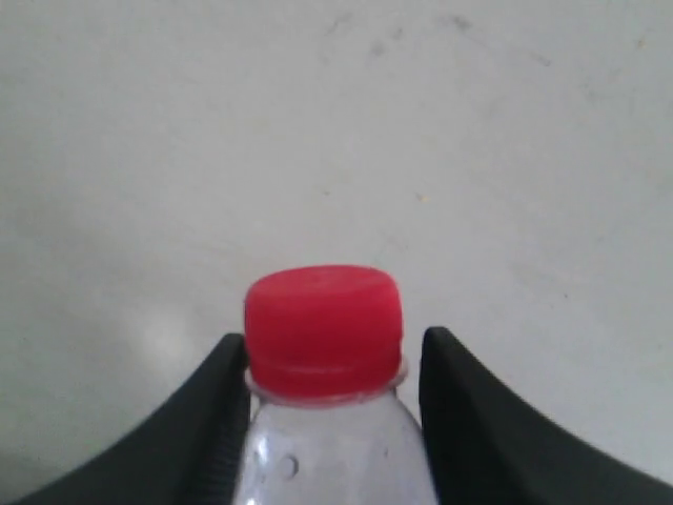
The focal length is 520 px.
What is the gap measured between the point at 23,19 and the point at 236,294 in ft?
0.299

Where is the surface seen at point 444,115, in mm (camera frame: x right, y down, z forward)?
(35, -37, 166)

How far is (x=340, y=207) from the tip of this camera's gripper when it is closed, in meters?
0.057

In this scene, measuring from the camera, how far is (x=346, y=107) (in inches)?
6.21

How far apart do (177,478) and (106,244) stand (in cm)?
9.6

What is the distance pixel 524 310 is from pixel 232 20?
0.431 feet

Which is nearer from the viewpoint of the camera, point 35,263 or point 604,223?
point 35,263

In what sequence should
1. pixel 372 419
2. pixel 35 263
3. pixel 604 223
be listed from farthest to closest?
1. pixel 604 223
2. pixel 35 263
3. pixel 372 419

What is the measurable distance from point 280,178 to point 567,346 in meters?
0.117

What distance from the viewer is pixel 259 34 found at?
15.0cm

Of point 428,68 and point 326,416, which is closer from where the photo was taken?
point 326,416

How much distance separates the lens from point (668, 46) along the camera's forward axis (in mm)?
186

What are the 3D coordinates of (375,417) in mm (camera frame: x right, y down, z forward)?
(6, 29, 81)

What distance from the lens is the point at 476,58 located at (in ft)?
0.550

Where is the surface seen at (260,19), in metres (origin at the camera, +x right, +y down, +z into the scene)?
(-0.021, -0.060, 0.149)

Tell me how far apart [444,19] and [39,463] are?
0.175 metres

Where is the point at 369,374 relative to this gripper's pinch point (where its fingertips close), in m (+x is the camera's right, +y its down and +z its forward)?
(0.005, -0.008, -0.026)

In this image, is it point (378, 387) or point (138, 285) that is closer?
point (378, 387)

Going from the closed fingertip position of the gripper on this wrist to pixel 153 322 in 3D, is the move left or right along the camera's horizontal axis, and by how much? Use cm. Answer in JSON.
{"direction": "left", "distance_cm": 5.3}

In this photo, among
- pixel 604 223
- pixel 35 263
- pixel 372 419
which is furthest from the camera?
pixel 604 223

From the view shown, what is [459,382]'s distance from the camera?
0.290ft

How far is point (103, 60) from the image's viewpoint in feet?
0.460

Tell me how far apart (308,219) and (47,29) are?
8.5 centimetres

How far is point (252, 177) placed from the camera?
152 mm

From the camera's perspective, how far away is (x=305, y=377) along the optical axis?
0.303 feet

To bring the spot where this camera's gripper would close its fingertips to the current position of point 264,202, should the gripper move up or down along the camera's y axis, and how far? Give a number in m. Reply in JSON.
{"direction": "up", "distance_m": 0.042}

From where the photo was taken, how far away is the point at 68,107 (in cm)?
13.9
